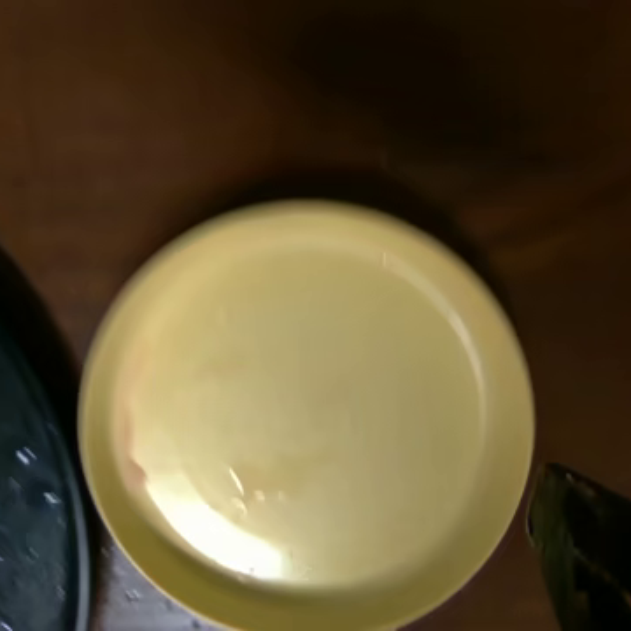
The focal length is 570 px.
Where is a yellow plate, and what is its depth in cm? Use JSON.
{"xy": [309, 397], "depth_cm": 25.7}
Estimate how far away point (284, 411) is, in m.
0.259
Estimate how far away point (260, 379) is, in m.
0.258
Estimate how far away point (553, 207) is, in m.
0.251
